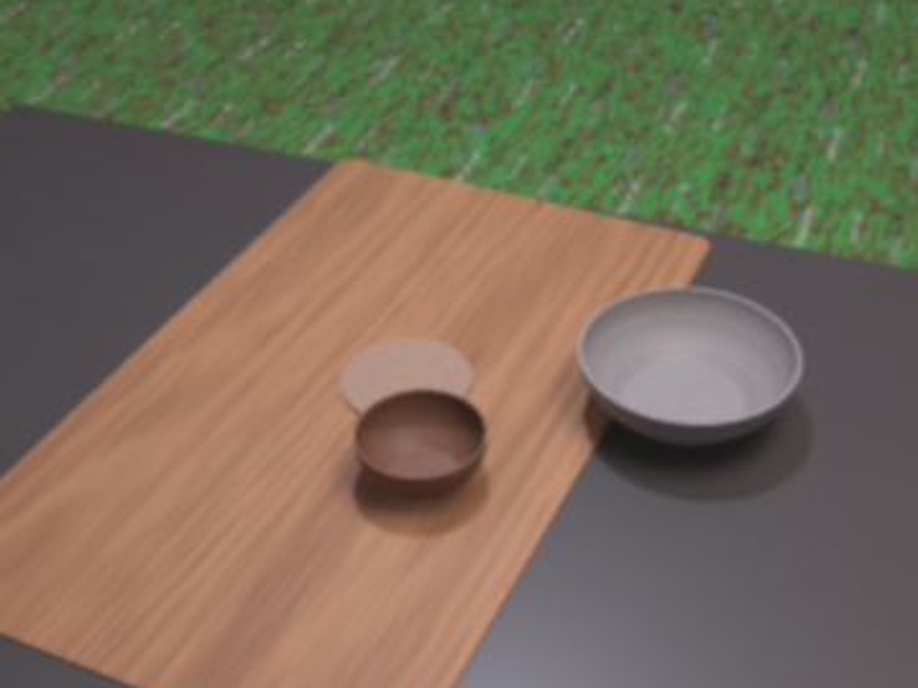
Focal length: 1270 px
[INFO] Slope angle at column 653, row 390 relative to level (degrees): 0
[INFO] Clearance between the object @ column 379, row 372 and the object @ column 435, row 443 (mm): 17
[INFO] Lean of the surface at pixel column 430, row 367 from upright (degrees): 90
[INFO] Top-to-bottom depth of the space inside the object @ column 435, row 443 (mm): 37
